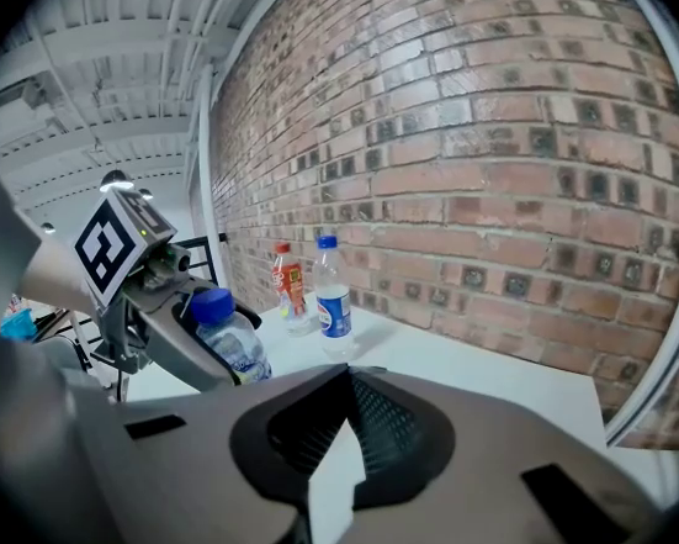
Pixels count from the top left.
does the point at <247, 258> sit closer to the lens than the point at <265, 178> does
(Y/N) N.
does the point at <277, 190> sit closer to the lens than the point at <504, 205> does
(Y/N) N.
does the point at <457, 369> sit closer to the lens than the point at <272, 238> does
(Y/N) Y.
